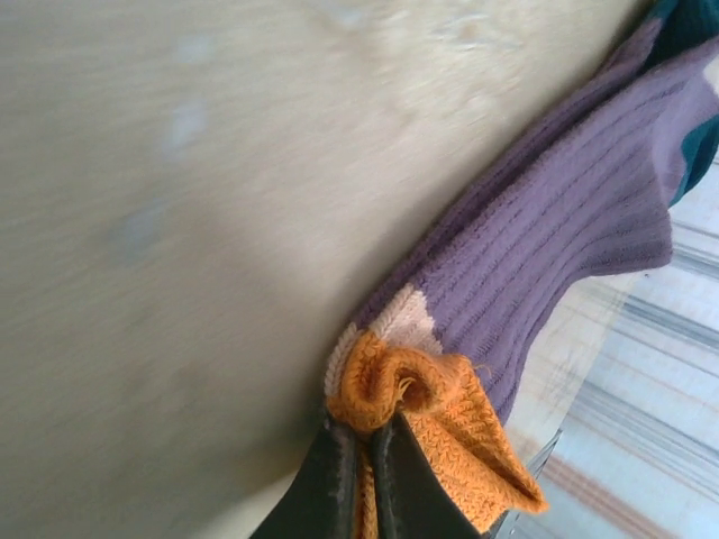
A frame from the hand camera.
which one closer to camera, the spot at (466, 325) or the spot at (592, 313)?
That would be the spot at (466, 325).
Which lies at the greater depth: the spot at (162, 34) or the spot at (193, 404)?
The spot at (193, 404) is further.
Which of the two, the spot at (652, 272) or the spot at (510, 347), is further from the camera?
the spot at (652, 272)
